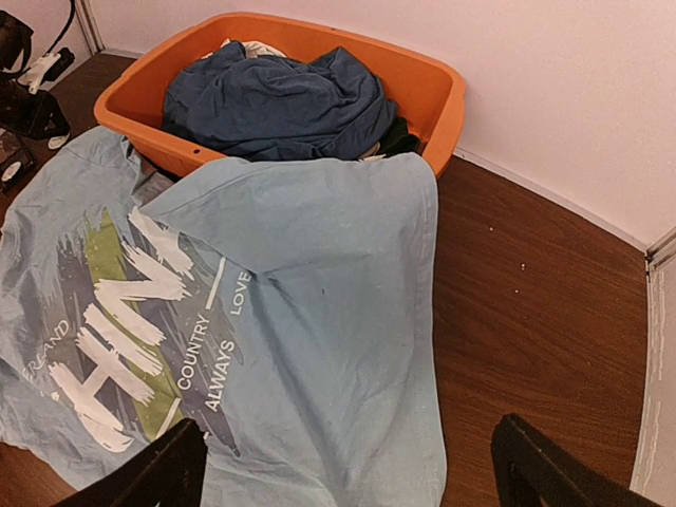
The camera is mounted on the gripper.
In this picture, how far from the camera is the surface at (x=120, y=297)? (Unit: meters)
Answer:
approximately 0.319m
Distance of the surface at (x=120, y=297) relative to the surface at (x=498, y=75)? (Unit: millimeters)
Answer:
approximately 499mm
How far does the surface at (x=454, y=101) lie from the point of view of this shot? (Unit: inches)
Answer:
approximately 13.9in
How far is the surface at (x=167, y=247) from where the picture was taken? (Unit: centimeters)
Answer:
approximately 35.3cm
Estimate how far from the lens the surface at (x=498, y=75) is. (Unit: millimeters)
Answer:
approximately 377mm
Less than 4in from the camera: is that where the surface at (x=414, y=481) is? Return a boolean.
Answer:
false
